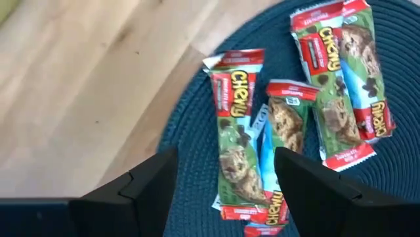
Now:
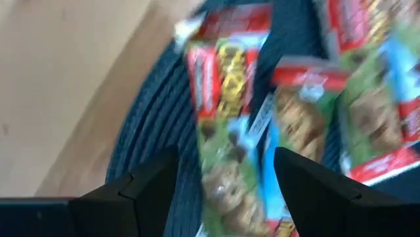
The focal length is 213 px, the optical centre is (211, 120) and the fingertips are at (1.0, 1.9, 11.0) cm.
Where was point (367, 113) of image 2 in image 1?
[333, 117]
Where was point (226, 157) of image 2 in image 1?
[236, 143]
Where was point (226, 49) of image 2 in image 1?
[235, 75]
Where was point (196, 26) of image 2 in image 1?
[216, 60]
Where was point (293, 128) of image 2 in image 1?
[279, 126]
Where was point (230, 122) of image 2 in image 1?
[239, 120]
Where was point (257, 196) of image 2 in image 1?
[256, 172]
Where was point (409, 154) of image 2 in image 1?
[367, 148]
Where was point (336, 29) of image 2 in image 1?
[306, 62]
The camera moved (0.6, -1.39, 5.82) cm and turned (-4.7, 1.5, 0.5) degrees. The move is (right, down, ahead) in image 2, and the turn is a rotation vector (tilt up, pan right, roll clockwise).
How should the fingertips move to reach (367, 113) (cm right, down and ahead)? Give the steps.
Match in image 1: (333, 117)
Lens distortion: small
With the camera's turn undone = (333, 117) rotated by (4.7, -1.5, -0.5) degrees = (326, 99)
Disparity in x = 326 - 367 = -41 px
Pixels from centre = 326 - 211 = 115 px
Depth = (focal length * move right - pixels from centre * move ahead) / disparity = (213 * 0.6 - 115 * 5.82) / (-41) = (127.8 - 669.3) / (-41) = -541.5 / (-41) = 13.2 cm
Right of the camera = (x - centre x) * depth / focal length = (367 - 211) * 13.2 / 213 = 9.7 cm
Down from the camera = (y - centre y) * depth / focal length = (113 - 120) * 13.2 / 213 = -0.4 cm
Offset = (right, down, depth) - fingertips = (9.7, -0.4, 13.2) - (1.0, 1.9, 11.0) = (8.7, -2.3, 2.2) cm
Would the fingertips close on that exact spot? no
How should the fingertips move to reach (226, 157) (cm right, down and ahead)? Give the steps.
Match in image 1: (236, 143)
Lens distortion: small
With the camera's turn undone = (236, 143) rotated by (4.7, -1.5, -0.5) degrees = (230, 125)
Disparity in y = 125 - 157 = -32 px
Pixels from centre = 125 - 120 = 5 px
Depth = (focal length * move down - pixels from centre * move ahead) / disparity = (213 * (-1.39) - 5 * 5.82) / (-32) = (-296.07 - 29.1) / (-32) = -325.17 / (-32) = 10.2 cm
Right of the camera = (x - centre x) * depth / focal length = (226 - 211) * 10.2 / 213 = 0.7 cm
Down from the camera = (y - centre y) * depth / focal length = (157 - 120) * 10.2 / 213 = 1.8 cm
Offset = (right, down, depth) - fingertips = (0.7, 1.8, 10.2) - (1.0, 1.9, 11.0) = (-0.3, -0.1, -0.8) cm
Would the fingertips close on that exact spot? yes
